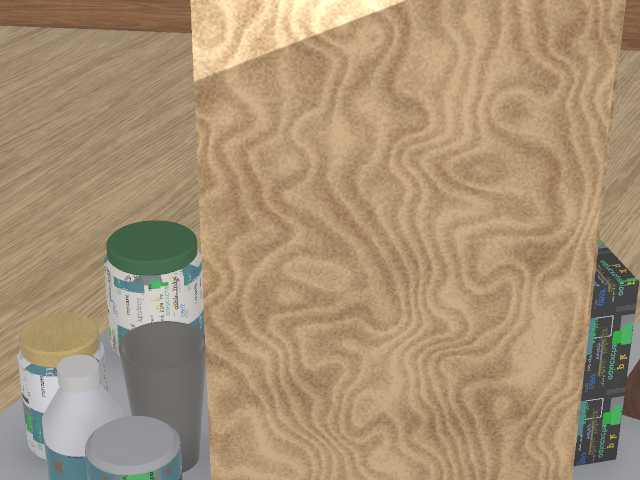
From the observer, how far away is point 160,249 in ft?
4.020

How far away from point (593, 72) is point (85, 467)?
465mm

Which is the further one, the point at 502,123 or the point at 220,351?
the point at 220,351

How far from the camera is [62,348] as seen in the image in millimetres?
1084

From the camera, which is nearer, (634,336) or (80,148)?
(634,336)

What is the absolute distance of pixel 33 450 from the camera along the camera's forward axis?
1133 mm

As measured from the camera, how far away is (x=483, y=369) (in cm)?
91.0

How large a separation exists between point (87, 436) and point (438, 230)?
313 millimetres

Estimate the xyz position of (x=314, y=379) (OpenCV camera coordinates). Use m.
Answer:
(-0.004, 0.091, 0.903)

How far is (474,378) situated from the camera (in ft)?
2.995

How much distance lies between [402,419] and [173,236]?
394mm

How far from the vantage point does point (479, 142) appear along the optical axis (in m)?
0.831

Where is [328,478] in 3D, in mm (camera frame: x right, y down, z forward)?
(6, 163, 942)

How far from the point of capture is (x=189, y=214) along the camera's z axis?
3.041 metres

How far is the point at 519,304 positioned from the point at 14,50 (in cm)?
326.5

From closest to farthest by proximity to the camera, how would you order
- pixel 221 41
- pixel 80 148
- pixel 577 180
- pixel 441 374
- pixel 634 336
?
pixel 221 41 < pixel 577 180 < pixel 441 374 < pixel 634 336 < pixel 80 148

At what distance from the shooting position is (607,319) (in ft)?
3.501

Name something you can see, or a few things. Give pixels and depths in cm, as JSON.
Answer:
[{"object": "bottle", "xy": [75, 416], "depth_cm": 99.2}, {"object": "cup", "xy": [167, 384], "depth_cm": 106.7}]
